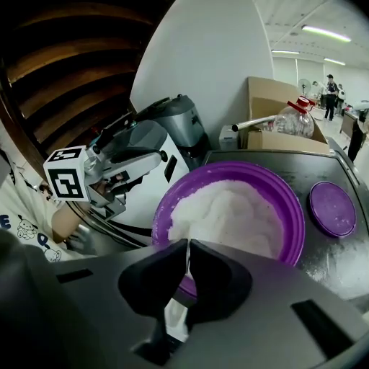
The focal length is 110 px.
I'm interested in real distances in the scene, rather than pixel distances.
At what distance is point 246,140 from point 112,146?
0.69 m

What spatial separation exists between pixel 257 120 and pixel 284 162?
1.178ft

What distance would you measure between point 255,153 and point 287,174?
0.15m

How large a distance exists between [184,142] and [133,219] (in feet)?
2.34

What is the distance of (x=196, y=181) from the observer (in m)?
0.16

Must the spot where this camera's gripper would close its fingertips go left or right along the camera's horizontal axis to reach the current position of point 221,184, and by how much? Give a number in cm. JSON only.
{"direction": "right", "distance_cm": 5.8}

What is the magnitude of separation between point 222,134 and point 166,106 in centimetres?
53.2

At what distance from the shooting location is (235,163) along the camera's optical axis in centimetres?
14.5

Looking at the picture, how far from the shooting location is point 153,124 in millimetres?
446

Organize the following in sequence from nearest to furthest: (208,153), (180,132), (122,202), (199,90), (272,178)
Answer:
(272,178) < (122,202) < (208,153) < (180,132) < (199,90)

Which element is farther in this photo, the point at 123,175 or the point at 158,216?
the point at 123,175

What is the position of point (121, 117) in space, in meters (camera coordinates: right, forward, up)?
(-0.225, 0.323, 0.239)

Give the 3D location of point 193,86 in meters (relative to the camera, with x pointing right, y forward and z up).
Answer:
(0.082, 0.922, 1.043)

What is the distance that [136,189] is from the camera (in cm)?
35.9

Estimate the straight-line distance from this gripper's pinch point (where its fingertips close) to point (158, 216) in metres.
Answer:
0.05

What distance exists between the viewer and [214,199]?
151 mm

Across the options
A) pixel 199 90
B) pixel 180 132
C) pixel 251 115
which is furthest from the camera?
pixel 199 90

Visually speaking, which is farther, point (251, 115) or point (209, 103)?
point (209, 103)

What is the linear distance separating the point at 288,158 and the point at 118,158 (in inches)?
20.17

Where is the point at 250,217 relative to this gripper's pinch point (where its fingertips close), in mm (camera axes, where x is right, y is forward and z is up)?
(92, 26, 10)

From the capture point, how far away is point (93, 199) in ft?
0.49

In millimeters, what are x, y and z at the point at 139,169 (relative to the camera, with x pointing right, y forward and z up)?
(-76, 176, 25)

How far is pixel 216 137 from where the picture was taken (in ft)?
4.34

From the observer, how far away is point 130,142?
327mm

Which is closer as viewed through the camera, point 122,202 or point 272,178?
point 272,178

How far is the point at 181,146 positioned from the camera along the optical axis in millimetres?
908

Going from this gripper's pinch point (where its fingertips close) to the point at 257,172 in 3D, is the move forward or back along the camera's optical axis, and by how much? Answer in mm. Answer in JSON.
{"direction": "forward", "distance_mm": 20}
